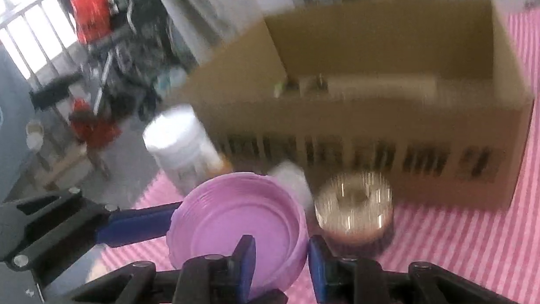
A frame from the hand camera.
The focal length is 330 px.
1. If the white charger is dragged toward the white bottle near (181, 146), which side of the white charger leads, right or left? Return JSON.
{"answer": "left"}
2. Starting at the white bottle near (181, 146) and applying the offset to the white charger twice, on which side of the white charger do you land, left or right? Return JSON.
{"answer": "right"}
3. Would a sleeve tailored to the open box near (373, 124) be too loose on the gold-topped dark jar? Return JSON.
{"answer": "yes"}
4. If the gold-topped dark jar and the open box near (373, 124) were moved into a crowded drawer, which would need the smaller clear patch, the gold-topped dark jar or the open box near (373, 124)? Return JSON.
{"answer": "the gold-topped dark jar"}
